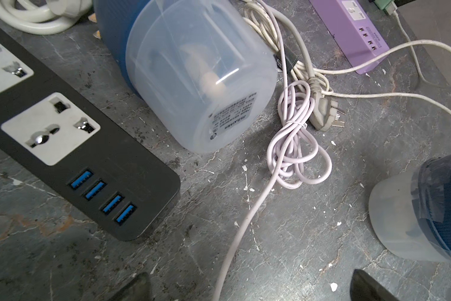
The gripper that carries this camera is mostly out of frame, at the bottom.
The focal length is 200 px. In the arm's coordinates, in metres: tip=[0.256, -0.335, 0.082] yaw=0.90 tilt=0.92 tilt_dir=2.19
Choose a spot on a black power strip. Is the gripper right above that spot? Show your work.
Black power strip: pixel (25, 109)
Spot straight below the gripper: (221, 278)
Offset right in the image ~ -0.128 m
Offset up in the image ~ 0.085 m
Image right, in the arm's axes = (cos(yaw), sin(yaw)) = (cos(0.90), sin(0.90)) = (0.622, 0.783)
Image up, in the arm's axes = (-sin(yaw), cos(yaw)) = (-0.783, 0.622)
Move = offset right * image right + offset up * image up = -0.128 * (0.622, 0.783) + 0.085 * (-0.783, 0.622) = (-0.146, -0.047) m
Target = tip + move = (0.256, -0.335) + (-0.146, -0.047) = (0.110, -0.382) m
Length of the move = sqrt((-0.146)**2 + (-0.047)**2) = 0.153 m
Lined up (within 0.02 m)? 0.153 >= 0.02, so no
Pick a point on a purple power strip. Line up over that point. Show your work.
Purple power strip: pixel (352, 30)
Spot straight below the gripper: (221, 278)
Offset right in the image ~ 0.164 m
Offset up in the image ~ 0.295 m
Image right, in the arm's axes = (cos(yaw), sin(yaw)) = (cos(0.90), sin(0.90)) = (0.622, 0.783)
Image up, in the arm's axes = (-sin(yaw), cos(yaw)) = (-0.783, 0.622)
Move = offset right * image right + offset up * image up = 0.164 * (0.622, 0.783) + 0.295 * (-0.783, 0.622) = (-0.129, 0.312) m
Target = tip + move = (0.256, -0.335) + (-0.129, 0.312) = (0.127, -0.023) m
Length of the move = sqrt((-0.129)**2 + 0.312**2) = 0.338 m
Lined up before moving (within 0.02 m)? 0.338 >= 0.02, so no
